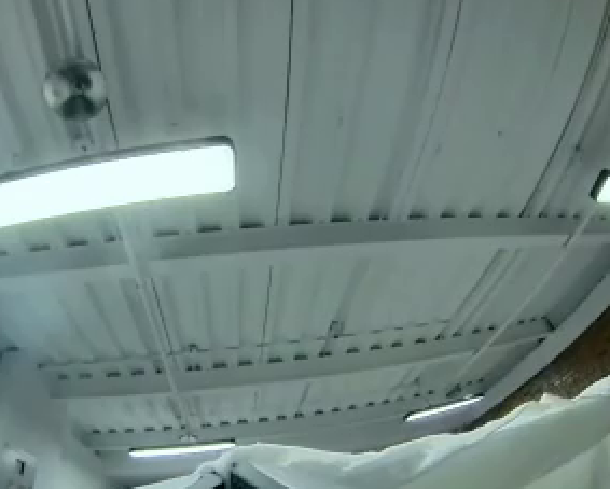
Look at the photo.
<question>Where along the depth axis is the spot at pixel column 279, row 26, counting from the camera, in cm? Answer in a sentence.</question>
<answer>The spot at pixel column 279, row 26 has a depth from the camera of 115.7 cm.</answer>
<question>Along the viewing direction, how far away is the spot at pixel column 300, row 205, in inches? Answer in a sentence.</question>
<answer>In camera coordinates, the spot at pixel column 300, row 205 has a depth of 67.4 in.</answer>
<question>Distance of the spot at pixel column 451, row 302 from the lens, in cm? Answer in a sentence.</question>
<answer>The distance between the lens and the spot at pixel column 451, row 302 is 273.8 cm.</answer>
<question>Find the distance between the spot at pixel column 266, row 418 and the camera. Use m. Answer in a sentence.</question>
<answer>The camera sees the spot at pixel column 266, row 418 at a depth of 3.583 m.</answer>
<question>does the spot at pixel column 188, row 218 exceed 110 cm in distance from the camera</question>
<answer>yes</answer>
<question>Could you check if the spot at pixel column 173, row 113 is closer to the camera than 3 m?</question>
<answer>yes</answer>
